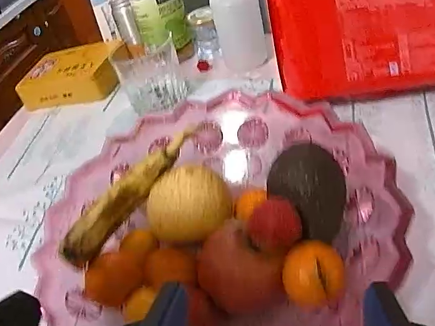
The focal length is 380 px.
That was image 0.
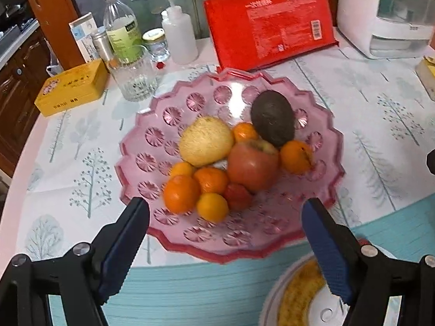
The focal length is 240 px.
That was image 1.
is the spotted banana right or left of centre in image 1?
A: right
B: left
A
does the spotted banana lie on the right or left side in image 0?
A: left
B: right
A
